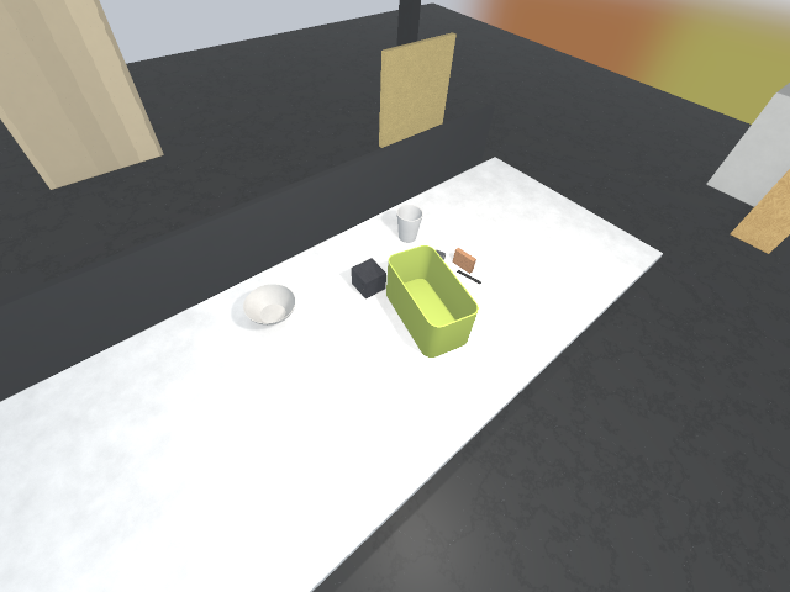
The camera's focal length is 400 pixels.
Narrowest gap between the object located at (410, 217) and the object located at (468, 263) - 14.0 centimetres
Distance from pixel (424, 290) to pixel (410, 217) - 27.2 centimetres
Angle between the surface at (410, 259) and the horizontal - 90°
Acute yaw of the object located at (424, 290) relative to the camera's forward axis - 30°
